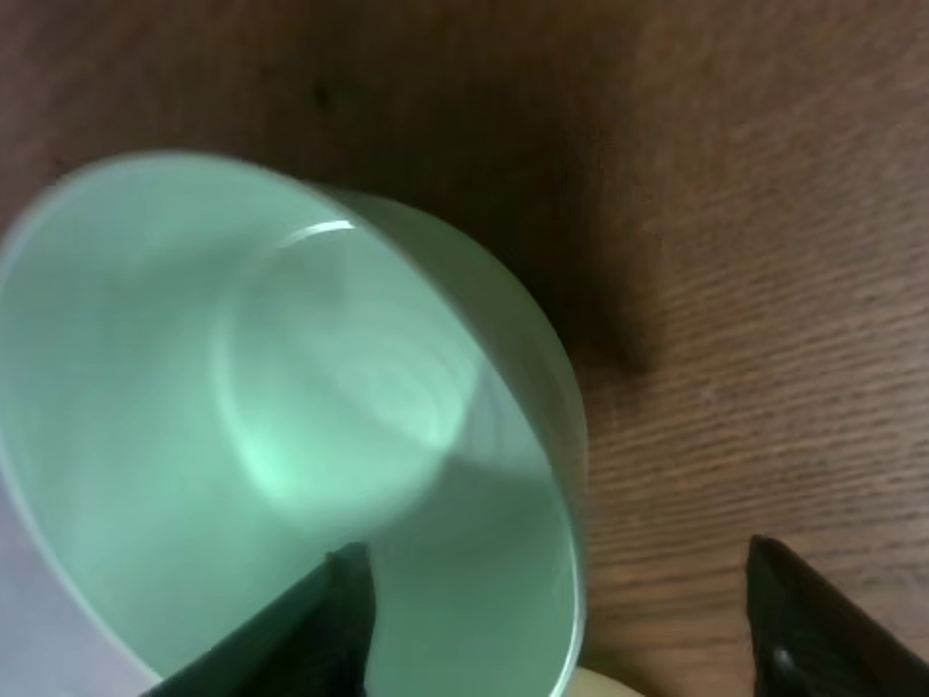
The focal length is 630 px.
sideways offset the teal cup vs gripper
Left: 65 mm
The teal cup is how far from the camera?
~151 mm
